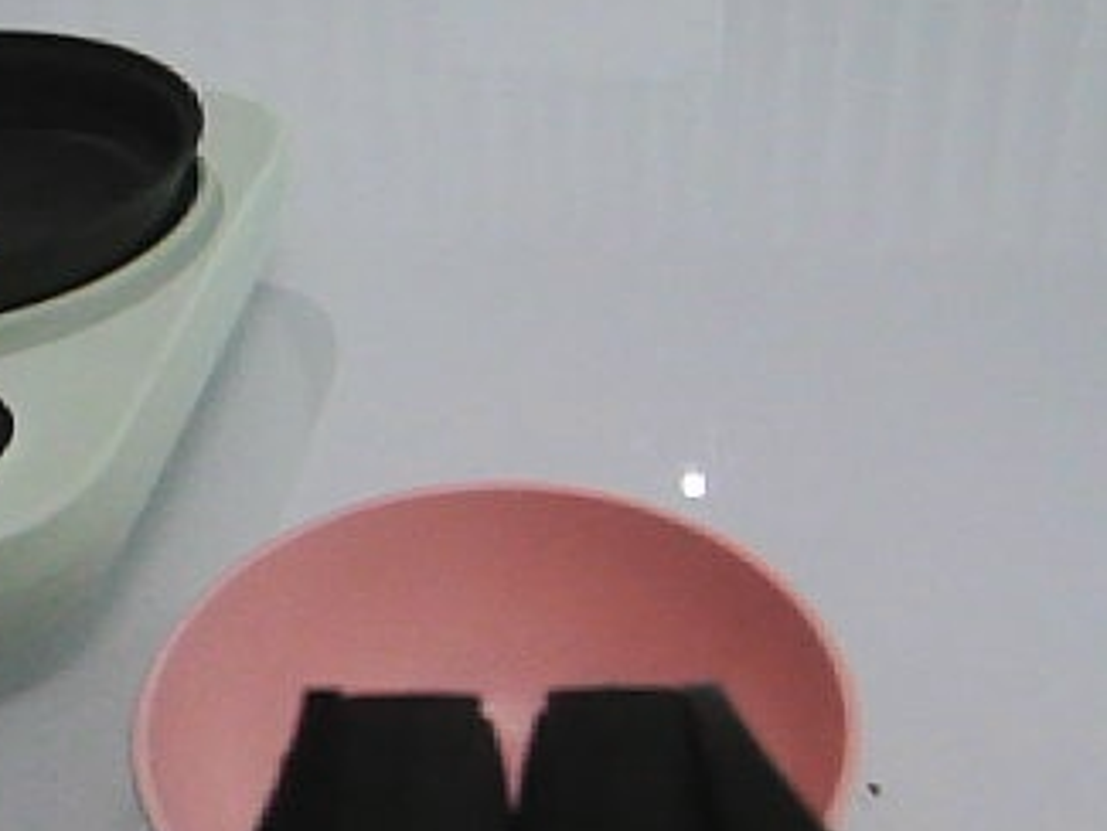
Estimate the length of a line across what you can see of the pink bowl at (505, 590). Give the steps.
Actual span ≈ 14.4 cm
Edge pixels: (137, 718), (822, 626)
Apparent span = √((822 − 137)² + (718 − 626)²) = 691 px
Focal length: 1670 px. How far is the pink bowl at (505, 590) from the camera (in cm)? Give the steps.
Distance from the camera = focal length × actual span ÷ apparent span = 1670 × 14.4 ÷ 691 = 34.8 cm
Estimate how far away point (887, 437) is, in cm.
49.1
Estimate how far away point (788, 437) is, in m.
0.49
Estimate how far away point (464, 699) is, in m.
0.11
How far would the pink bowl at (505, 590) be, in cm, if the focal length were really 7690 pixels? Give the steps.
Distance from the camera = focal length × actual span ÷ apparent span = 7690 × 14.4 ÷ 691 = 160.3 cm
